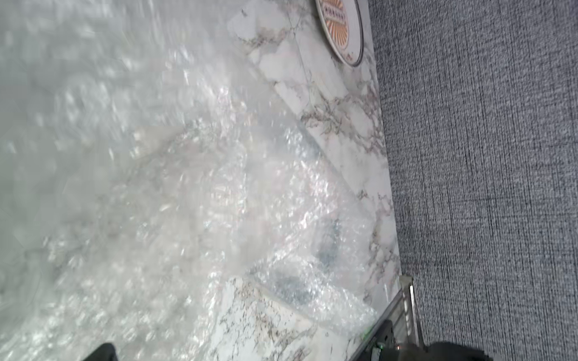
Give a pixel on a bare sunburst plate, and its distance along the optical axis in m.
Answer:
(338, 11), 0.505 m

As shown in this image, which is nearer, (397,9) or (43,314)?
(43,314)

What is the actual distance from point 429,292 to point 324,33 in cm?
58.1

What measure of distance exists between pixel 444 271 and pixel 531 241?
0.527ft

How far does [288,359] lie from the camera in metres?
0.297

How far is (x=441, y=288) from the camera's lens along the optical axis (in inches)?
27.06

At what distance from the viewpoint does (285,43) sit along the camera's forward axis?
1.182ft

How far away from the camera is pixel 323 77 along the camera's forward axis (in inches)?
17.33

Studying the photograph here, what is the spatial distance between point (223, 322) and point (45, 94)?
0.639 feet

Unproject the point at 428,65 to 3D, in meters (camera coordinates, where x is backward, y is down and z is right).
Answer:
(-0.679, -0.232, 0.297)

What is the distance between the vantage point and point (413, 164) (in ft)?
2.306

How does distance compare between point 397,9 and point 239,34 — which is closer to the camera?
point 239,34

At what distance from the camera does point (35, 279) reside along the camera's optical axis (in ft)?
0.419

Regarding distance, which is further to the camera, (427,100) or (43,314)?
(427,100)

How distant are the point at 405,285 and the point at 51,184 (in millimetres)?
648

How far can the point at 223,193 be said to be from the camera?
24.5 cm

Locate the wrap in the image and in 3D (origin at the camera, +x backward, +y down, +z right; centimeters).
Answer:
[57,155], at (-14.3, -1.3, -12.8)

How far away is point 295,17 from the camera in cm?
38.7

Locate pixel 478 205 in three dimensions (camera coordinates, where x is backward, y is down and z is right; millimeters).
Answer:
(-648, 50, 386)
